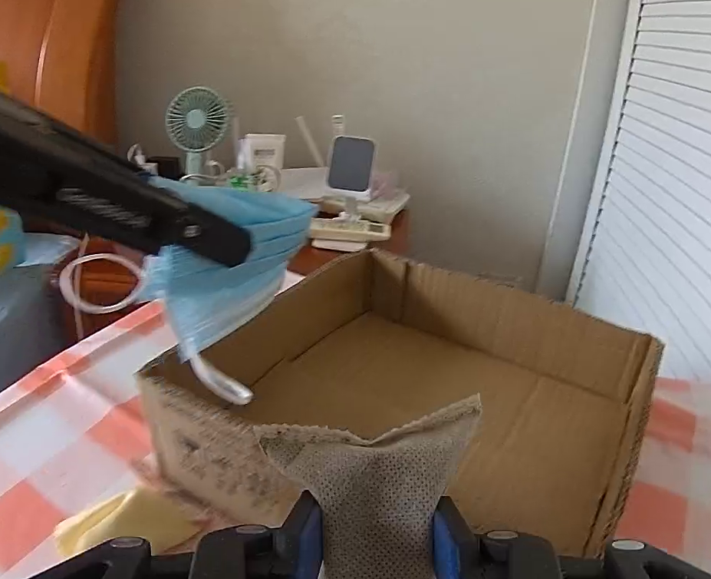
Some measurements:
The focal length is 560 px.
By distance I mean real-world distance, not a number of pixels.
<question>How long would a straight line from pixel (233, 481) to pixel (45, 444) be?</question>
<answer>The straight-line distance between pixel (233, 481) and pixel (45, 444) is 167 millimetres.</answer>
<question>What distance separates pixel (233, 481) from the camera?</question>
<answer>From where the picture was taken, pixel (233, 481) is about 286 millimetres away.</answer>
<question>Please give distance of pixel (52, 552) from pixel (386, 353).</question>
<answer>In the real scene, pixel (52, 552) and pixel (386, 353) are separated by 290 millimetres, point to point.</answer>
